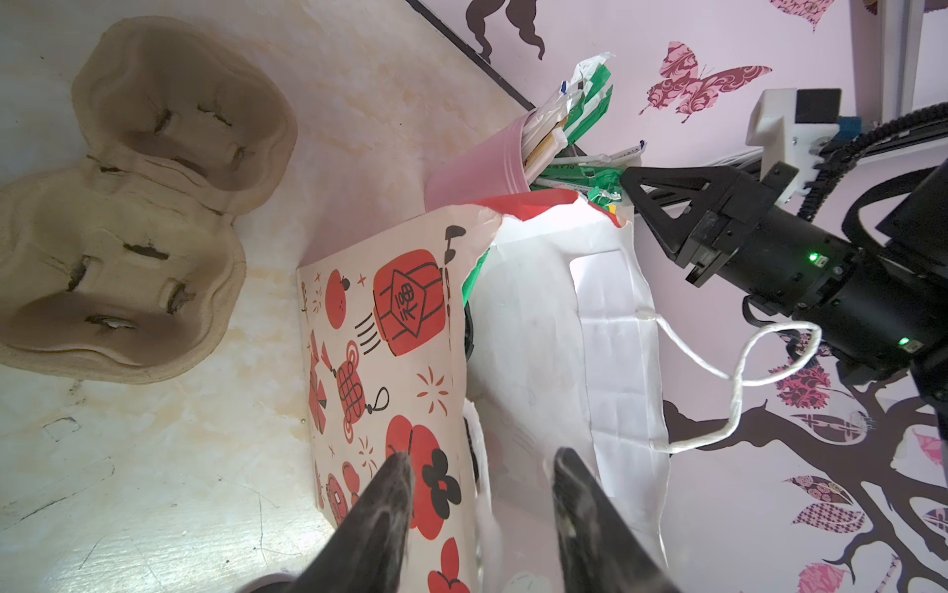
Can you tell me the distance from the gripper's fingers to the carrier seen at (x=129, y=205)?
Roughly 253 millimetres.

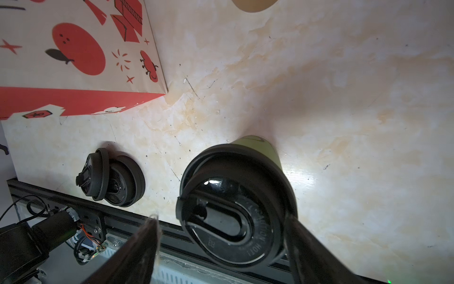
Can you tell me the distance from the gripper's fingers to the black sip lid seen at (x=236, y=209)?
Roughly 14 millimetres.

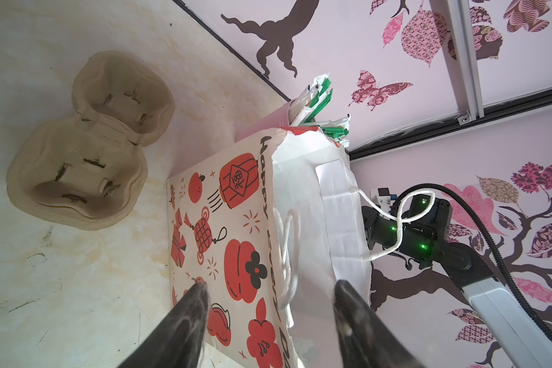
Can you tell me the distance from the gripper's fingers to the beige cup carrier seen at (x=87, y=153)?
Roughly 286 millimetres.

